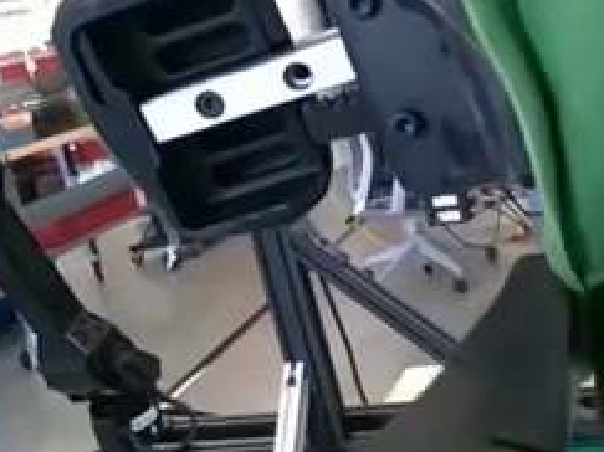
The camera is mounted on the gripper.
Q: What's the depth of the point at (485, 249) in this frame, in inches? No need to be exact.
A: 144in.
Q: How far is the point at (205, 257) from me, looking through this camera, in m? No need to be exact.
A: 4.93m.
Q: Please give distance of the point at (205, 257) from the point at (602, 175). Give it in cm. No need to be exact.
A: 488cm.
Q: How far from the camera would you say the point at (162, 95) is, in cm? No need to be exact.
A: 18cm.
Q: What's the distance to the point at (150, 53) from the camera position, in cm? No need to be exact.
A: 18cm.
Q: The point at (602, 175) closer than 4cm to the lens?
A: No.
